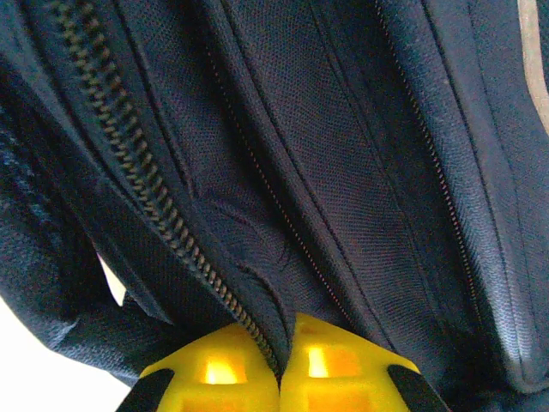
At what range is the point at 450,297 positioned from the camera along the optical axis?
0.363 ft

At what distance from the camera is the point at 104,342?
76mm

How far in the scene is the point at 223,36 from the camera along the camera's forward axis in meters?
0.069

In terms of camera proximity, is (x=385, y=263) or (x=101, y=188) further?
(x=385, y=263)

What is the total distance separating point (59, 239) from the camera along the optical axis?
70mm

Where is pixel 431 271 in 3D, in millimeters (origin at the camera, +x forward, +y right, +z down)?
(107, 50, 21)

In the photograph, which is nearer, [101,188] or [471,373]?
[101,188]

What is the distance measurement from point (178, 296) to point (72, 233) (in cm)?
2.8

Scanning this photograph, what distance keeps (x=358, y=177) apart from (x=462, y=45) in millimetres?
41

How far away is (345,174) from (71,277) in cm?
6.9

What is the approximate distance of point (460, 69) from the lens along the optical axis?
81mm

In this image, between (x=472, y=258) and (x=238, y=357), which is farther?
(x=472, y=258)

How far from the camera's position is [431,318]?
0.113m

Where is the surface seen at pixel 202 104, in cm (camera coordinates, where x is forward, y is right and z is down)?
(7.5, -1.6, -2.2)

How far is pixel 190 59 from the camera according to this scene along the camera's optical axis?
0.071m

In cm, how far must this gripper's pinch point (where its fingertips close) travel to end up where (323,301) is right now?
1.6

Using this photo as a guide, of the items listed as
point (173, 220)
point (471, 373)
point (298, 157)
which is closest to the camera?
point (173, 220)

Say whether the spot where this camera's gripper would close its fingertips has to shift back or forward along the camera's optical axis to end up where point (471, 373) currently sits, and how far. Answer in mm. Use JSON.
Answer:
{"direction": "forward", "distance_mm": 31}

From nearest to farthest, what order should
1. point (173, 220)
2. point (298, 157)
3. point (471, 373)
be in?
point (173, 220)
point (298, 157)
point (471, 373)

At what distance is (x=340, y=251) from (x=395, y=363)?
0.033 m

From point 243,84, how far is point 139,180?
32mm

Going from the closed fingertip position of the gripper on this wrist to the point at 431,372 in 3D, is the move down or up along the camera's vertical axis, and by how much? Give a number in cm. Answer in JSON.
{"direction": "down", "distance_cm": 2.5}

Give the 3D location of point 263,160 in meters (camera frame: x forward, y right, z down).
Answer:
(0.082, -0.003, -0.011)

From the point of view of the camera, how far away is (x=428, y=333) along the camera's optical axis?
0.114 meters

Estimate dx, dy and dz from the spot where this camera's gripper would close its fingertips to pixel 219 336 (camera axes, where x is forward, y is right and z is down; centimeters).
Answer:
(-1.7, -1.4, -0.5)

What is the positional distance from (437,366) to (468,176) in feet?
0.238

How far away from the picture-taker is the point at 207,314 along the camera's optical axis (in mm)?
84
